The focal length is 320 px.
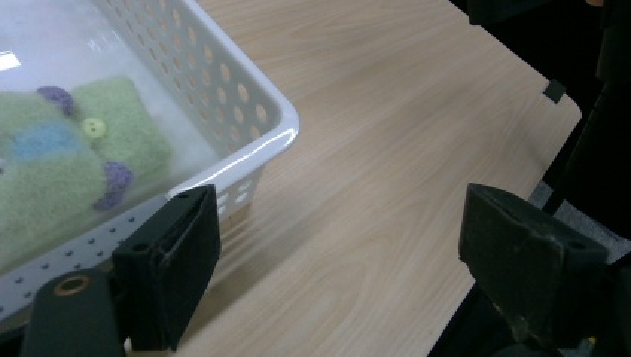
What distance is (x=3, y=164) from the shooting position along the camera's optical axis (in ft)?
0.41

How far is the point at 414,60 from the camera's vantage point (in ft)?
1.13

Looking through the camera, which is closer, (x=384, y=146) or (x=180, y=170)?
(x=180, y=170)

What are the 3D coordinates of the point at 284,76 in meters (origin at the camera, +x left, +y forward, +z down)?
(0.026, 0.274, -0.087)

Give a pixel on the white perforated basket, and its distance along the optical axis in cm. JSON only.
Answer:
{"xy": [279, 127], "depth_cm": 13.5}

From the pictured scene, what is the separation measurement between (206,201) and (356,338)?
0.14 meters

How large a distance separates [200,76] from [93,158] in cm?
7.0

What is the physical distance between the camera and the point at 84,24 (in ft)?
0.78

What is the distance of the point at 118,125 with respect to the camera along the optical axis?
16.6cm

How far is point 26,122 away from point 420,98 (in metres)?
0.29

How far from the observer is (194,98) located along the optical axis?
200mm

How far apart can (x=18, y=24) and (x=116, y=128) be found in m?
0.14

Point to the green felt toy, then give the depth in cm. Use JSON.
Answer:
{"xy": [70, 159], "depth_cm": 13.8}

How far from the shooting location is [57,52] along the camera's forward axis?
21.9cm

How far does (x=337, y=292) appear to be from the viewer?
192 millimetres

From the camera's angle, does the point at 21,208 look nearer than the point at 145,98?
Yes

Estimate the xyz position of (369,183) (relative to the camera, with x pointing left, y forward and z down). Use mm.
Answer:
(-40, 242, 4)

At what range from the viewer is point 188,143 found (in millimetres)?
211

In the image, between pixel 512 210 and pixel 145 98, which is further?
pixel 145 98
